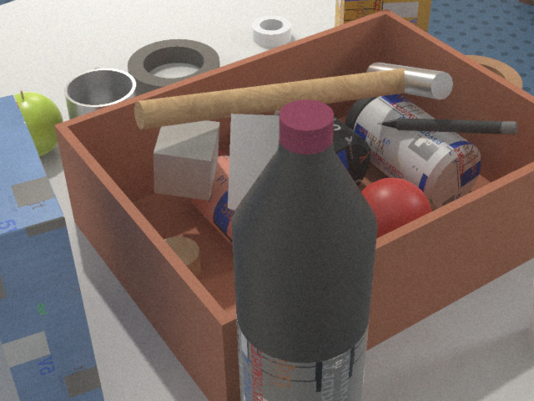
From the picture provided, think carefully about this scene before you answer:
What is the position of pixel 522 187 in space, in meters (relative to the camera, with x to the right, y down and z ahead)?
(0.221, -0.011, 0.744)

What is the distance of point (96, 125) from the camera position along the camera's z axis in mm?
817

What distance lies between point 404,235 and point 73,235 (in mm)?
354

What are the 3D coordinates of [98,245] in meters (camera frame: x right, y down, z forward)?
(-0.163, 0.043, 0.829)

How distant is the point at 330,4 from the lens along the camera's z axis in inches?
48.61

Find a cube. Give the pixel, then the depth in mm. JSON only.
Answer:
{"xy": [186, 159], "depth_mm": 772}

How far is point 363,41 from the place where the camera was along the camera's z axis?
0.962 m

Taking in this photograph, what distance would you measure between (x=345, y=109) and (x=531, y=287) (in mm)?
319

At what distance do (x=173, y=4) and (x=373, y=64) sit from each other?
1.407 ft

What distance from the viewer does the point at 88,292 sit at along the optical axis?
0.801 metres

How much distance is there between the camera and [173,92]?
0.848 metres

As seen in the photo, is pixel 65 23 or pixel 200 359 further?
pixel 65 23

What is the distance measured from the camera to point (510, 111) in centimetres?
84.9

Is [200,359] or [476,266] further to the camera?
[476,266]

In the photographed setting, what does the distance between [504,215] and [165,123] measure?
12.10 inches

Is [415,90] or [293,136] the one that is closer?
[293,136]

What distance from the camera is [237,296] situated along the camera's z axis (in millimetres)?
543

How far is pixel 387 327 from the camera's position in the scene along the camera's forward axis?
29.18 inches
